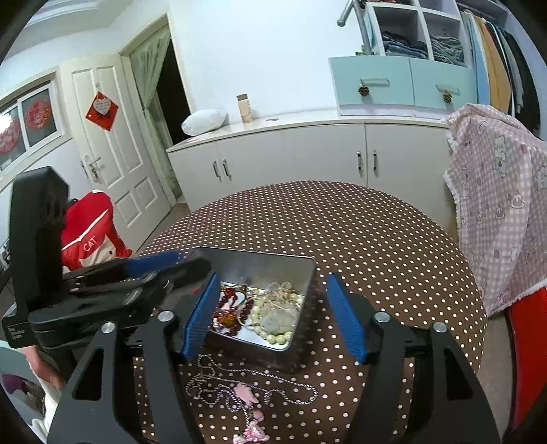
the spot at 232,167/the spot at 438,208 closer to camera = The spot at 438,208
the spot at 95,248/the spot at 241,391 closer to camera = The spot at 241,391
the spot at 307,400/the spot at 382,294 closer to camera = The spot at 307,400
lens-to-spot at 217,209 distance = 45.4 cm
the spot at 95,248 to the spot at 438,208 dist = 163.9 cm
